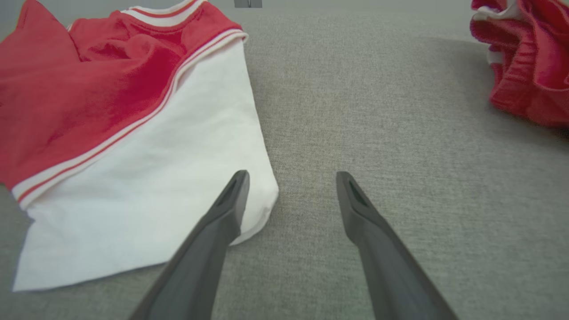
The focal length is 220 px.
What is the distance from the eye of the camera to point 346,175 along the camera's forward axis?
99mm

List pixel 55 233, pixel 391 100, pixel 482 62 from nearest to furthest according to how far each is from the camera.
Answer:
pixel 55 233 < pixel 391 100 < pixel 482 62

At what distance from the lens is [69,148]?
0.419ft

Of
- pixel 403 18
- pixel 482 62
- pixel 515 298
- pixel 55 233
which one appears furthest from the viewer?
pixel 403 18

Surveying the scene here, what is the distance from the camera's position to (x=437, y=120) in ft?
0.482

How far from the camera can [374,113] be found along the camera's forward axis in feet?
0.499

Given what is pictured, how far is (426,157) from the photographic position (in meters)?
0.129

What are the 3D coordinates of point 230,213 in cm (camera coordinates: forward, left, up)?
(8.0, 2.0, -2.0)

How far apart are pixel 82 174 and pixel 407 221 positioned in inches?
6.86

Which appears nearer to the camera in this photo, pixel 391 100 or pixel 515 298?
pixel 515 298

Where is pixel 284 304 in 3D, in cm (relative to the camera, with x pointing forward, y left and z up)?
(9.1, 0.0, -6.1)

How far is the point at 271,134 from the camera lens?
0.144m

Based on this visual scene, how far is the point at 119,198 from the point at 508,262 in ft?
0.649

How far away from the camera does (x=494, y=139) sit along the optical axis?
0.449ft

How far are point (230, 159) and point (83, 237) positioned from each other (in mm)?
85

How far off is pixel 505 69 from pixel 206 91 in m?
0.224

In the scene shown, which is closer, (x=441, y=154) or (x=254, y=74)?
(x=441, y=154)

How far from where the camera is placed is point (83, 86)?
0.131 meters

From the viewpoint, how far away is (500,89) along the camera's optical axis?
0.443ft

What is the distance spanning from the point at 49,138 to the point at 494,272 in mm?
246

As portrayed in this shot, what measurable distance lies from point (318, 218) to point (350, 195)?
0.029m

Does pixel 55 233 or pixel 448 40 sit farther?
pixel 448 40

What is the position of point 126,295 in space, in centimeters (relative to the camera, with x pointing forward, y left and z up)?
(9.6, 7.1, -6.2)
